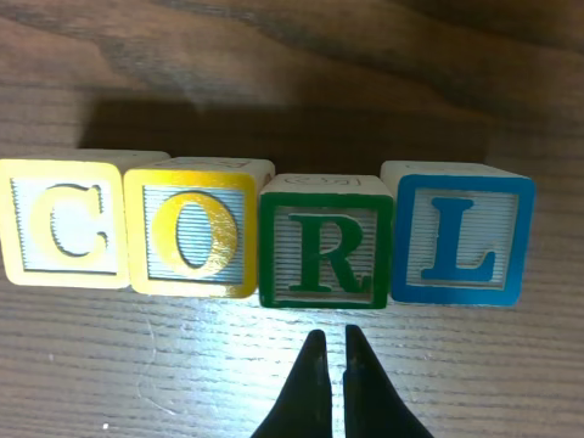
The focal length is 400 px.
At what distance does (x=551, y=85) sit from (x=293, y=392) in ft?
0.341

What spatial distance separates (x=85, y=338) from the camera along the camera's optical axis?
0.445 ft

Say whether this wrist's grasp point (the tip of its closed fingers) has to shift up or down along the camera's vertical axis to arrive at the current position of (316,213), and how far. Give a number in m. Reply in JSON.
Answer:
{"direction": "up", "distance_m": 0.036}

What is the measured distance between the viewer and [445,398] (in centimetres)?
12.8

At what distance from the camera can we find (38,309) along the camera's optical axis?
0.135 metres

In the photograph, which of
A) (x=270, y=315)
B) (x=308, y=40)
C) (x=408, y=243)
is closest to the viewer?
(x=408, y=243)

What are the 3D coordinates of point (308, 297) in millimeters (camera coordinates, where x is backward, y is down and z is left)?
(-92, 18, -4)

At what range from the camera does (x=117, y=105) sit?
0.117 m

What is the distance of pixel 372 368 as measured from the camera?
7.1 cm

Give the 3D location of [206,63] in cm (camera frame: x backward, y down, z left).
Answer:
(-11.1, -4.3, 2.4)

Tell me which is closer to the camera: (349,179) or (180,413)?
(349,179)

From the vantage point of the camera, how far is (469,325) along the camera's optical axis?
0.121 meters

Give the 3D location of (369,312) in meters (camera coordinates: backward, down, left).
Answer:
(-0.124, 0.029, -0.025)

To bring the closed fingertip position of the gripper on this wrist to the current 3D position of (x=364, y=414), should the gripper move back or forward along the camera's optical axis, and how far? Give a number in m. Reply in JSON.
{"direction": "back", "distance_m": 0.037}

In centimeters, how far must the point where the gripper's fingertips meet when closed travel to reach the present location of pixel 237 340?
4.4

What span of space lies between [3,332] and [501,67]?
176 millimetres

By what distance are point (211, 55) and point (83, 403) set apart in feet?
0.406

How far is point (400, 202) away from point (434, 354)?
0.067m

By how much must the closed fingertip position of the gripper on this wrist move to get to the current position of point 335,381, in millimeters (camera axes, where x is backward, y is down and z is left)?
(-36, 20, -7)

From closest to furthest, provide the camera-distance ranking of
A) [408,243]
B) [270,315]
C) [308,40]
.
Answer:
[408,243] → [308,40] → [270,315]

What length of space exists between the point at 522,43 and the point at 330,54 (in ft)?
0.171

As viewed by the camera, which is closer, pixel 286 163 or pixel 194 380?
pixel 286 163

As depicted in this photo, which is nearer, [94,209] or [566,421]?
[94,209]

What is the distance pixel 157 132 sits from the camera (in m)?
0.117

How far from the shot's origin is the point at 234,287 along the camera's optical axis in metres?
0.093

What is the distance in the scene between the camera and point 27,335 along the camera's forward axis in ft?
0.451
